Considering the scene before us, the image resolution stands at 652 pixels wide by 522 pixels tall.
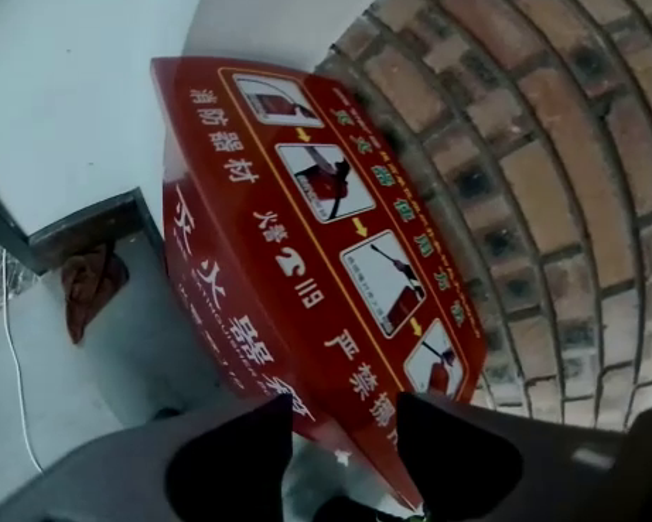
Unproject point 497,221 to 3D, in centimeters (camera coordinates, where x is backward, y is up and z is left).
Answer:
(-19.0, 4.9, -18.1)

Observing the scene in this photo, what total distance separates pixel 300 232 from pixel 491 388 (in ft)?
1.27

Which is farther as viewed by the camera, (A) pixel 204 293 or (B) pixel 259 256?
(A) pixel 204 293

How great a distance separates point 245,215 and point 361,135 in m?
0.15

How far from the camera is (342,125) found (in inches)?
7.22

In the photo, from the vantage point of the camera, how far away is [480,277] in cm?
22.2

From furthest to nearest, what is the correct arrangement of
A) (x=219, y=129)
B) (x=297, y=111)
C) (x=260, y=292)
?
1. (x=297, y=111)
2. (x=219, y=129)
3. (x=260, y=292)

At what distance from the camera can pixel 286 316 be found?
9.5 centimetres

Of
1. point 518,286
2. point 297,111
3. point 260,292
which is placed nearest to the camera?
point 260,292

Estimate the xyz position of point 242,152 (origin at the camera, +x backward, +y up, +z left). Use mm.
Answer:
(-116, 63, 48)

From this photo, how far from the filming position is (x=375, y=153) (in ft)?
0.63

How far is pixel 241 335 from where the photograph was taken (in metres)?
0.18

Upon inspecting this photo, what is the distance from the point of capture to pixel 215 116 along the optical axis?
11.6 cm

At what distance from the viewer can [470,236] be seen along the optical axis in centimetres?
21.6

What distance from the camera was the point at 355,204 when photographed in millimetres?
149

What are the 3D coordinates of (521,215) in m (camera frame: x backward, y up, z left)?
(-0.171, 0.054, -0.198)

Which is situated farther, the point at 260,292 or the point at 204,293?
the point at 204,293

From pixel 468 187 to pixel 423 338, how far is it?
172 mm

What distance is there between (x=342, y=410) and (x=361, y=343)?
0.121 feet

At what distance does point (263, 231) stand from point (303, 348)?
5.9 cm

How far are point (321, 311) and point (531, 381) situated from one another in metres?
0.35

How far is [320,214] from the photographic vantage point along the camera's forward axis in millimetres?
129
